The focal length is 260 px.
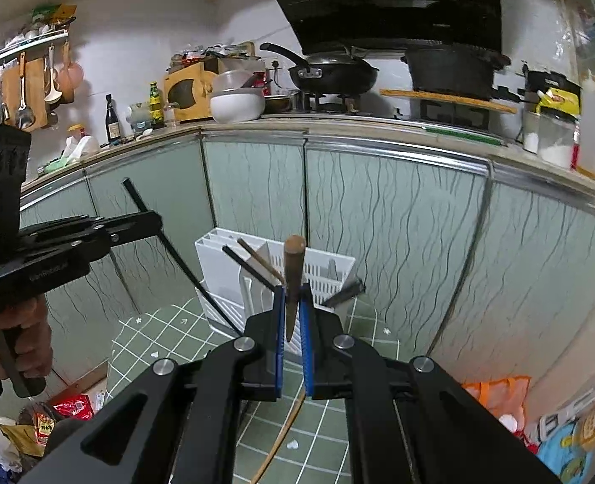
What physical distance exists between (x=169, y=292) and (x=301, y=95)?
1.003 meters

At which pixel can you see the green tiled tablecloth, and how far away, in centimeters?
(317, 434), 28.9 centimeters

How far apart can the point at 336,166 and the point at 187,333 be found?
0.500 meters

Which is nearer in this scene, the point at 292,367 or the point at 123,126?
the point at 292,367

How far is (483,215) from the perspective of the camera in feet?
1.394

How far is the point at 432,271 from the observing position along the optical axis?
565mm

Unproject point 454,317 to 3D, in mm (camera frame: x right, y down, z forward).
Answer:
(404, 196, 558)

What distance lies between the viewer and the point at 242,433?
0.288 m

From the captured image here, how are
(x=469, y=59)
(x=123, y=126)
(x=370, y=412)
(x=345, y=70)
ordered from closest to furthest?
(x=370, y=412), (x=469, y=59), (x=345, y=70), (x=123, y=126)

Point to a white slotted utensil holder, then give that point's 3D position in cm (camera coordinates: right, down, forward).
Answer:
(225, 266), at (-10.7, 3.7, 37.3)

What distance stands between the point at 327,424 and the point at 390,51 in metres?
1.217

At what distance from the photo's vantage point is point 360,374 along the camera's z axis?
6.7 centimetres

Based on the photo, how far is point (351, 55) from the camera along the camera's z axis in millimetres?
659

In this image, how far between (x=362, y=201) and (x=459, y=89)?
0.430 meters

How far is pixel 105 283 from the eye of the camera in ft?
2.236

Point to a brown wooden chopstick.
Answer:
[294,257]

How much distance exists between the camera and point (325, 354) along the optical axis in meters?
0.080

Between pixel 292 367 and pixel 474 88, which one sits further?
pixel 474 88

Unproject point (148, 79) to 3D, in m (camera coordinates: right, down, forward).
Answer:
(-0.785, -0.857, 0.999)

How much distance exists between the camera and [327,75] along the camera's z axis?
67.5 centimetres
